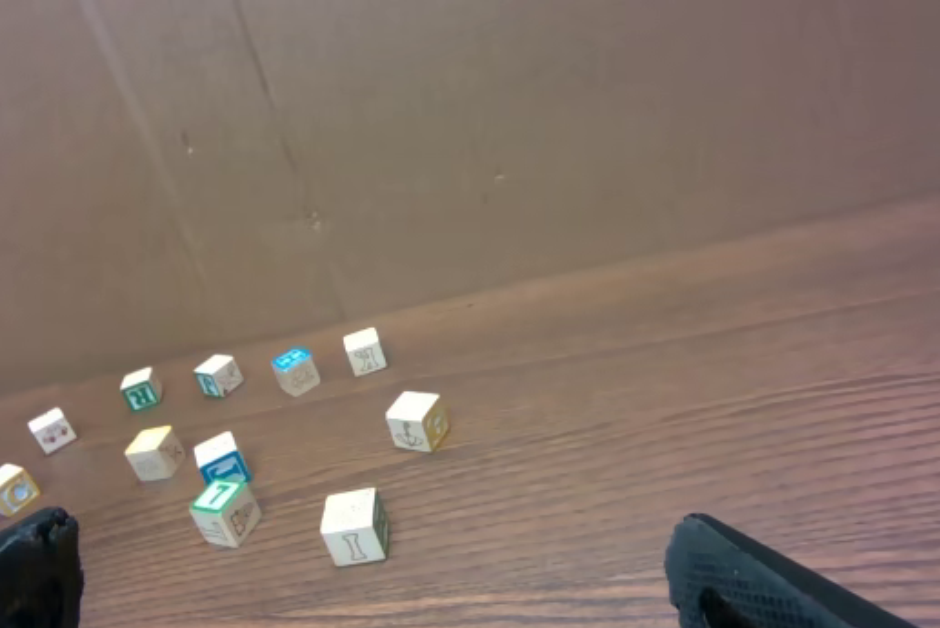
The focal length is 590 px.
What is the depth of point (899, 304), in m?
0.41
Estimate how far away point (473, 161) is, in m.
0.57
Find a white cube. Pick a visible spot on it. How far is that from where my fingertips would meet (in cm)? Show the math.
Where the fingertips would meet: pixel (386, 542), depth: about 9.5 cm
White cube: pixel (353, 525), depth: about 32.6 cm
Forward = object depth - fingertip depth = 32.6 - 9.5 = 23.1 cm
Right of the fingertips: about -1.9 cm
Down from the fingertips: about 7.5 cm
Straight-line distance = sqrt(forward^2 + right^2 + down^2) = sqrt(23.1^2 + (-1.9)^2 + 7.5^2) = 24.4 cm
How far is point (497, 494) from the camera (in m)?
0.35
